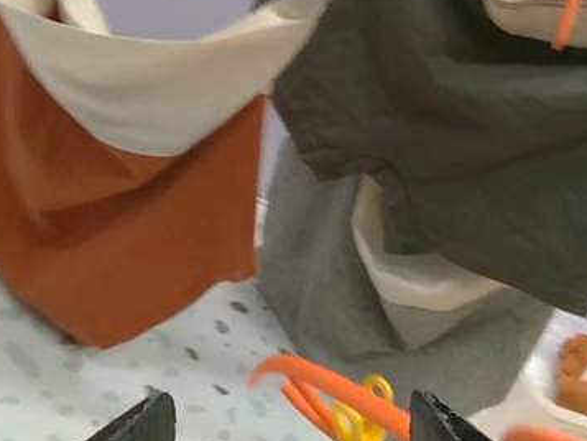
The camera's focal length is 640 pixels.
Along the approach vector, what's the offset from the TCP to the yellow clip located at (360, 430) (inches)? Reply in plain English.
Answer: In the gripper's forward direction, the gap from the tips to the yellow clip located at (360, 430) measures 3.2 in.
Sideways, where's the yellow clip located at (360, 430) compared to the fingertips (inches)? Reply in plain English.
Answer: The lateral offset of the yellow clip located at (360, 430) from the gripper fingertips is 1.0 in to the right.
